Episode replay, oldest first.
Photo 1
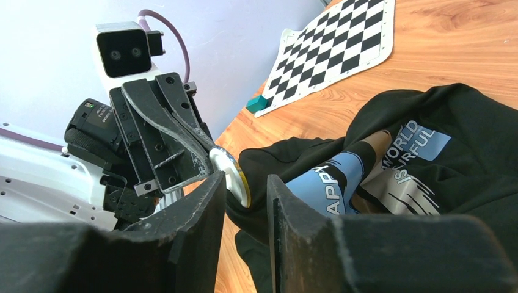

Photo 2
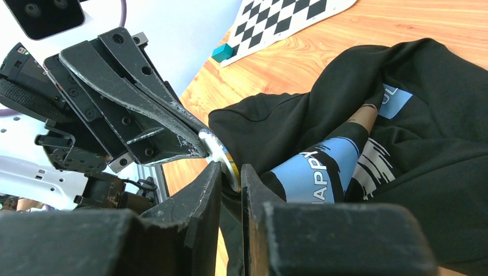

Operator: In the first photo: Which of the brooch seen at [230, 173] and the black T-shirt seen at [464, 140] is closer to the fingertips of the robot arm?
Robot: brooch
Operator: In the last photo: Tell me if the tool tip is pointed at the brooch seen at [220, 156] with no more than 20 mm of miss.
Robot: yes
